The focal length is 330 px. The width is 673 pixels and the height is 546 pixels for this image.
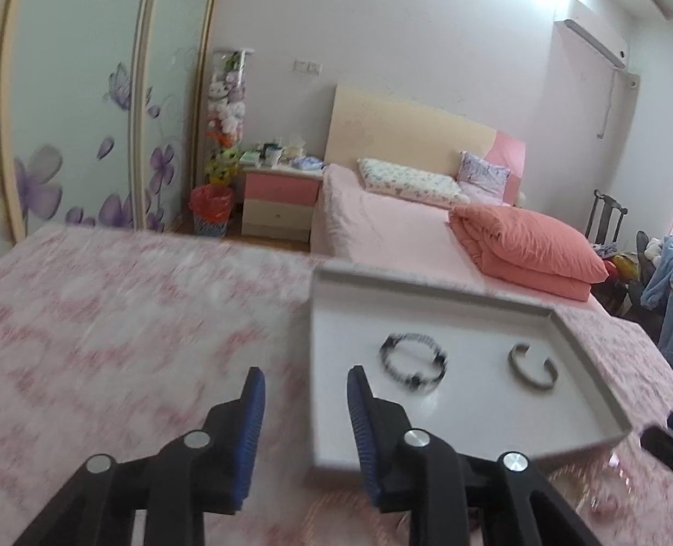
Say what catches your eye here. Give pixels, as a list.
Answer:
- grey tray [589,371]
- silver cuff bangle [531,366]
- black bead bracelet [414,358]

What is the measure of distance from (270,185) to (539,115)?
7.019 feet

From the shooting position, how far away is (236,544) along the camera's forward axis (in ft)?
0.415

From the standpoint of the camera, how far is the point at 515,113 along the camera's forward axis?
6.722ft

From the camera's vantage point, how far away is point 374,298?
0.339 metres

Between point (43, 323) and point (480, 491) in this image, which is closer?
point (480, 491)

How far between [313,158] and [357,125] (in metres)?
0.359

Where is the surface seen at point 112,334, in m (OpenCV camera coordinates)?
(-0.188, 0.050, 0.231)

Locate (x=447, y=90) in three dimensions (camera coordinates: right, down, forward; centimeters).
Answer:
(78.9, -126.9, 196.4)

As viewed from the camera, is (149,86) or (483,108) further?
(483,108)

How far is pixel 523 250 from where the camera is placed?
45.16 inches

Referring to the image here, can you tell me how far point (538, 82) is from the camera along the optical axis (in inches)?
75.43

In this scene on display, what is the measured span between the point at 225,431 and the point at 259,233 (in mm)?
2007

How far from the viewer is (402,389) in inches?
10.04

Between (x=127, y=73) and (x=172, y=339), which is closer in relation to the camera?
(x=172, y=339)

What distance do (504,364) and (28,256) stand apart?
58.0cm

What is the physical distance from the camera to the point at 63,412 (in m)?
0.156

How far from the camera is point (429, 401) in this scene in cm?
24.8
